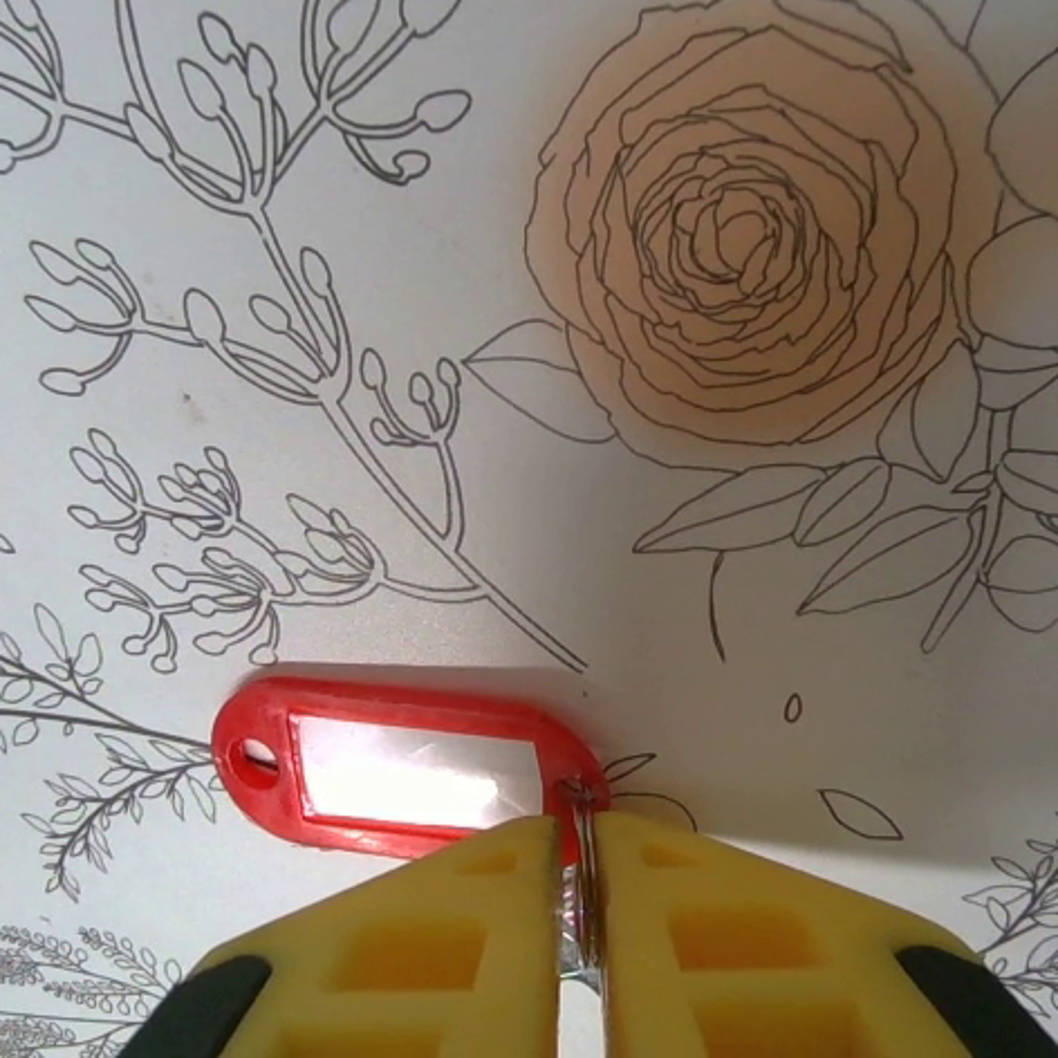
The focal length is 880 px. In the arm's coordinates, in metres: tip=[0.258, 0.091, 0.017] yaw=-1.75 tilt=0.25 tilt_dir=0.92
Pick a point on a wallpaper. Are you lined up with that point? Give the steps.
Wallpaper: pixel (747, 375)
Where the gripper would land: (589, 814)
Offset right in the picture ~ 0.015 m
Offset up in the picture ~ 0.051 m
Picture right, in the arm's axes = (cos(yaw), sin(yaw)) = (cos(-1.75), sin(-1.75)) = (-0.178, -0.984)
Picture up, in the arm's axes = (-sin(yaw), cos(yaw)) = (0.984, -0.178)
Move = offset right * picture right + offset up * picture up = 0.015 * (-0.178, -0.984) + 0.051 * (0.984, -0.178) = (0.048, -0.024) m
New position = tip + move = (0.258, 0.091) + (0.048, -0.024) = (0.306, 0.067) m
Length of the move = sqrt(0.048**2 + (-0.024)**2) = 0.054 m
Lined up (within 0.02 m)? 0.054 >= 0.02, so no
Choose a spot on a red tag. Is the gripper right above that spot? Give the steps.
Red tag: pixel (344, 765)
Where the gripper would land: (589, 814)
Offset right in the picture ~ -0.030 m
Offset up in the picture ~ 0.003 m
Picture right, in the arm's axes = (cos(yaw), sin(yaw)) = (cos(-1.75), sin(-1.75)) = (-0.178, -0.984)
Picture up, in the arm's axes = (-sin(yaw), cos(yaw)) = (0.984, -0.178)
Move = offset right * picture right + offset up * picture up = -0.030 * (-0.178, -0.984) + 0.003 * (0.984, -0.178) = (0.008, 0.029) m
New position = tip + move = (0.258, 0.091) + (0.008, 0.029) = (0.266, 0.120) m
Length of the move = sqrt(0.008**2 + 0.029**2) = 0.030 m
Lined up (within 0.02 m)? 0.030 >= 0.02, so no
